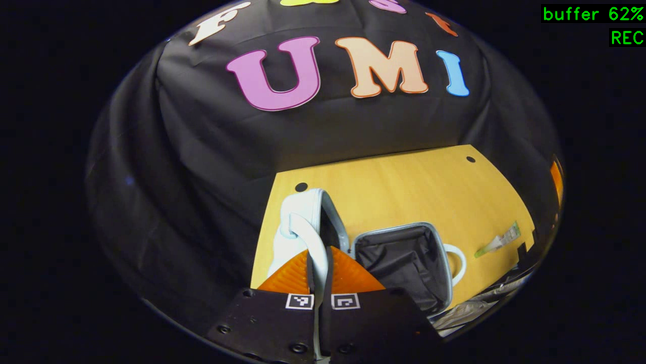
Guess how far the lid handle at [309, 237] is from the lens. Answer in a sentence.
Relative to the camera, the lid handle at [309, 237] sits at a depth of 12.9 centimeters.

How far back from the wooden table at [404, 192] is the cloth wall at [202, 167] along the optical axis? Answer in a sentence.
The additional distance from the camera to the cloth wall at [202, 167], beyond the wooden table at [404, 192], is 8.2 centimeters.

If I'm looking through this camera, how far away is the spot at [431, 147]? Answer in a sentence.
In this image, the depth of the spot at [431, 147] is roughly 58.0 centimeters.

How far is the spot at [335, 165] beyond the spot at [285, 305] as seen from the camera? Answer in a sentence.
The difference in camera distance, the spot at [335, 165] minus the spot at [285, 305], is 60.7 centimeters.

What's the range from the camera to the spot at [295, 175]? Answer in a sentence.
In camera coordinates, the spot at [295, 175] has a depth of 67.0 centimeters.

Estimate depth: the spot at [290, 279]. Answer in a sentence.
The depth of the spot at [290, 279] is 8.5 centimeters.

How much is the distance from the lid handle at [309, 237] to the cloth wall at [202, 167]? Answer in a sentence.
Going straight from the lid handle at [309, 237] to the cloth wall at [202, 167] covers 69.0 centimeters.

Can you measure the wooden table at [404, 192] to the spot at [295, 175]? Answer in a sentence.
Measured in 3D, the distance from the wooden table at [404, 192] to the spot at [295, 175] is 42.8 centimeters.

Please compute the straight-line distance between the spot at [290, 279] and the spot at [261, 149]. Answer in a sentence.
Measured point to point, the spot at [290, 279] and the spot at [261, 149] are 62.0 centimeters apart.

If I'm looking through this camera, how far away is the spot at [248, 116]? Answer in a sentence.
The distance between the camera and the spot at [248, 116] comes out to 49.4 centimeters.

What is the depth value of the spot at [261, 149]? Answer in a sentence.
The photo places the spot at [261, 149] at a depth of 61.3 centimeters.

